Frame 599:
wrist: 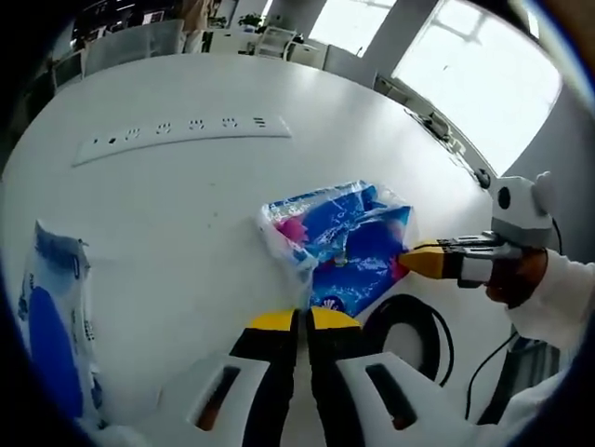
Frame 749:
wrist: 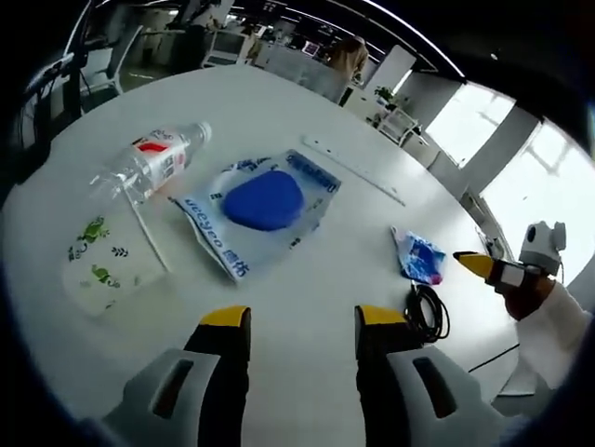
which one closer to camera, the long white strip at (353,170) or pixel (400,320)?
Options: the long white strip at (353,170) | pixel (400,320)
pixel (400,320)
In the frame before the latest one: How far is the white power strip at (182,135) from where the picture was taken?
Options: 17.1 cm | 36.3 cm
17.1 cm
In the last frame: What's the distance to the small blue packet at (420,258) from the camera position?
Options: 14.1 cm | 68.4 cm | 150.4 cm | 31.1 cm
31.1 cm
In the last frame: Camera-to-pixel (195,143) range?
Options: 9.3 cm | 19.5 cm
19.5 cm
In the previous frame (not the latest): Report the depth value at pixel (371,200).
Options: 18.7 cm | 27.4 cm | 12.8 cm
18.7 cm
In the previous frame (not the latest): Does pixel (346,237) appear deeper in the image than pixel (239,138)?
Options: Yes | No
No
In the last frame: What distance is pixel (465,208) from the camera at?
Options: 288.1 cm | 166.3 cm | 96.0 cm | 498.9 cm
166.3 cm
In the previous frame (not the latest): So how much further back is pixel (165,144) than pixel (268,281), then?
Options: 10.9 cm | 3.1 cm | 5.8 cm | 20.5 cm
3.1 cm
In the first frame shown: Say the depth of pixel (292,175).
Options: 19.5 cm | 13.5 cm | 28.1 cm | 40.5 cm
19.5 cm
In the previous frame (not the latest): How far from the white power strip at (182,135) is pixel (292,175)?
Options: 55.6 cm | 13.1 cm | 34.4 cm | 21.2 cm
13.1 cm
